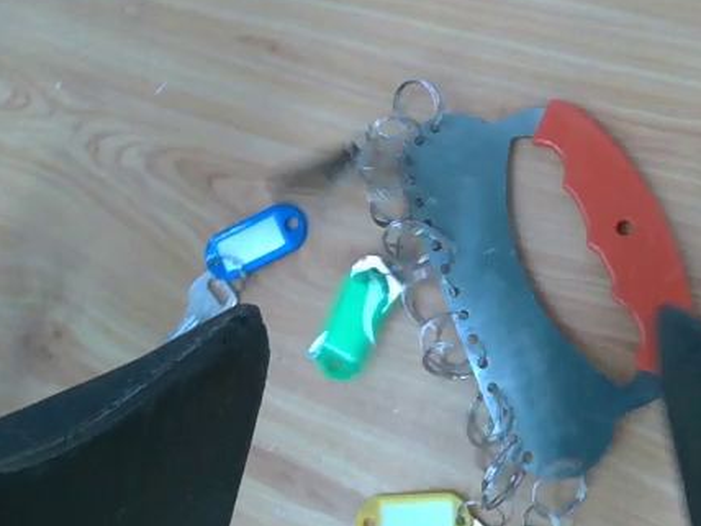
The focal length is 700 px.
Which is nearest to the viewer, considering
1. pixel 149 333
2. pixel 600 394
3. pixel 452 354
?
pixel 600 394

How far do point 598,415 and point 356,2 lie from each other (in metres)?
0.206

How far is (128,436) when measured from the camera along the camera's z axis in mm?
96

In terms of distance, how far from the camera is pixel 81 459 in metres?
0.085

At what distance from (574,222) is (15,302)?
280mm

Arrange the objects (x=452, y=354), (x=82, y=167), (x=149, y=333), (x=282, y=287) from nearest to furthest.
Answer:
1. (x=452, y=354)
2. (x=282, y=287)
3. (x=149, y=333)
4. (x=82, y=167)

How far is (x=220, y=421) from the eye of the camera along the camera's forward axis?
0.128m

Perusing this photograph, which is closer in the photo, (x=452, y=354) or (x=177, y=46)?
(x=452, y=354)

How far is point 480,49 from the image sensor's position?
0.947ft

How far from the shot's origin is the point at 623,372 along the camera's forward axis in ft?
0.829

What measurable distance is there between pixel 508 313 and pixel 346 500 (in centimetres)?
10.3

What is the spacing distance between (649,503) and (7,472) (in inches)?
9.14

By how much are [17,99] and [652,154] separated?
325mm

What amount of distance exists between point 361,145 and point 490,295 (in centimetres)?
8.9

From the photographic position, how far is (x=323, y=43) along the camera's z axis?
1.054 ft

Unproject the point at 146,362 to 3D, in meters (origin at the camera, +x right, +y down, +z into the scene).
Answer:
(-0.031, 0.015, 0.117)

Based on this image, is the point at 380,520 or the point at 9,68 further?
the point at 9,68

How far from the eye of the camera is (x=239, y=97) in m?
0.337

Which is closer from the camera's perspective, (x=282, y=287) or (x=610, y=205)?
(x=610, y=205)

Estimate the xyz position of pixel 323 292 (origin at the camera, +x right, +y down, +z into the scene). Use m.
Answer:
(-0.010, 0.012, 0.309)

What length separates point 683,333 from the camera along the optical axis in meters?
0.119

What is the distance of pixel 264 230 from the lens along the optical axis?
314 mm

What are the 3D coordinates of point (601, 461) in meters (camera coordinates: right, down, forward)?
(0.094, 0.074, 0.254)
